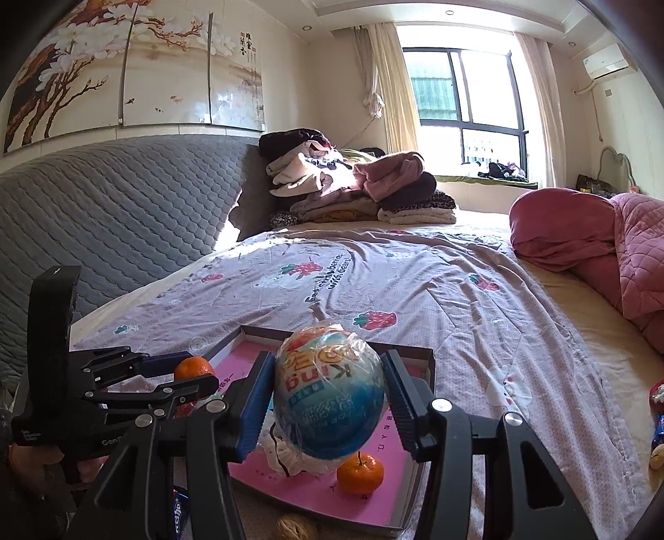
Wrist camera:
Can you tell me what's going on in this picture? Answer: A black gripper holds a colourful plastic-wrapped ball-like object over a pink-bottomed tray on a bed in a sunlit bedroom.
How far into the scene is the bedsheet at x=373, y=290, counting from the camera? A rough figure will do. Answer: approx. 21 inches
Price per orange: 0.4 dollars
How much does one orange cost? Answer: 0.4 dollars
The spot at x=308, y=247 is it farther from camera than the spot at x=360, y=346? Return a boolean. Answer: true
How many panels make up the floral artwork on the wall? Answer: There are three panels.
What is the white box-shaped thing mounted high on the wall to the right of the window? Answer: An air conditioner
